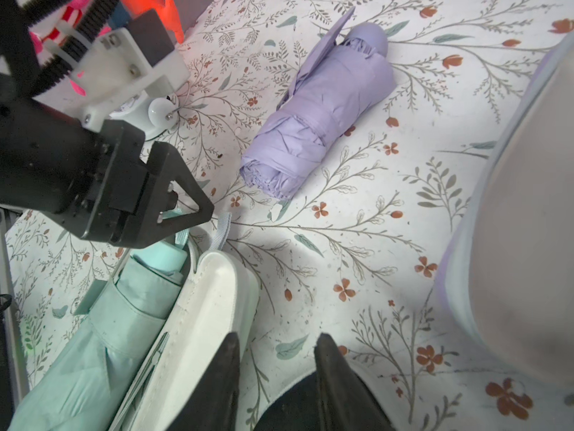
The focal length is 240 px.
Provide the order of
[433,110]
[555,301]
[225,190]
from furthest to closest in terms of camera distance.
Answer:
[225,190], [433,110], [555,301]

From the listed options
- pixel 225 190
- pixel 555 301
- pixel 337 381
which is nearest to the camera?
pixel 337 381

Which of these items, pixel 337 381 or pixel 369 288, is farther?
pixel 369 288

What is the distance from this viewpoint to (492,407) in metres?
0.130

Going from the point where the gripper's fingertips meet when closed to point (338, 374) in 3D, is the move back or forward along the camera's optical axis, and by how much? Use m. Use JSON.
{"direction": "back", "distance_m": 0.022}

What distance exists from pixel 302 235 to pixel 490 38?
0.751 feet

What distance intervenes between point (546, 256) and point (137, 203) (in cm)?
23.8

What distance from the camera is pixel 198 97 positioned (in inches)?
13.23

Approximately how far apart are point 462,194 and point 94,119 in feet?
0.781

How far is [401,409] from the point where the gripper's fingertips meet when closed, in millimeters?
98

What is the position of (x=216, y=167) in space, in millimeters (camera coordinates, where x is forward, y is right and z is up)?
(269, -80, 51)

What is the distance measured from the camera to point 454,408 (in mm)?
135

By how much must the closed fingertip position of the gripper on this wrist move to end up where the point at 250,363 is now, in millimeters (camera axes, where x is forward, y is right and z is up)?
(81, -24, -52)

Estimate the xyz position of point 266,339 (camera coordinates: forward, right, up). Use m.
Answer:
(0.180, -0.016, -0.085)

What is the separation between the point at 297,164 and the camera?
189 millimetres

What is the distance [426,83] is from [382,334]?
0.202 m

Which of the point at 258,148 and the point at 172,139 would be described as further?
the point at 172,139

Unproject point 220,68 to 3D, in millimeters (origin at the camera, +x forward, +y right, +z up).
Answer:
(346, -98, 201)

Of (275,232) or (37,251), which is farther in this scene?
(37,251)

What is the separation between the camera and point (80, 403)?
6.19 inches

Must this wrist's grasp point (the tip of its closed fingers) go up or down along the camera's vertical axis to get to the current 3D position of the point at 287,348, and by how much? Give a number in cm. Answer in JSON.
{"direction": "down", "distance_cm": 3.9}

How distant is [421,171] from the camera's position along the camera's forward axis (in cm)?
19.0

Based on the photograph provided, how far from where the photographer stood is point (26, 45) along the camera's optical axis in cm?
9.2

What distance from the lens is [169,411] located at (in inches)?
6.43

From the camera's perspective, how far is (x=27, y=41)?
0.299ft

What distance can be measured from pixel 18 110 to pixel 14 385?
0.306m

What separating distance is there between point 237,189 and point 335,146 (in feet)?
0.343
